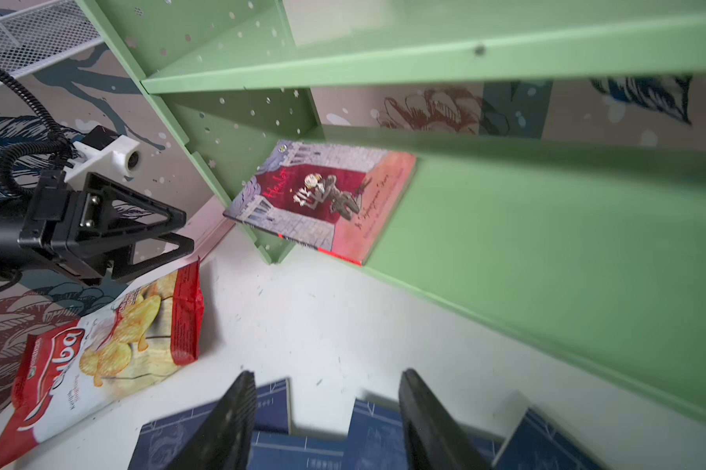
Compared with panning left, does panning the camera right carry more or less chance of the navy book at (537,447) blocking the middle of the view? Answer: More
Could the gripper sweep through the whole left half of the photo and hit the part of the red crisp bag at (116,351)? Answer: Yes
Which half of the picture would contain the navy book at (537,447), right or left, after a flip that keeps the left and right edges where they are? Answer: Right
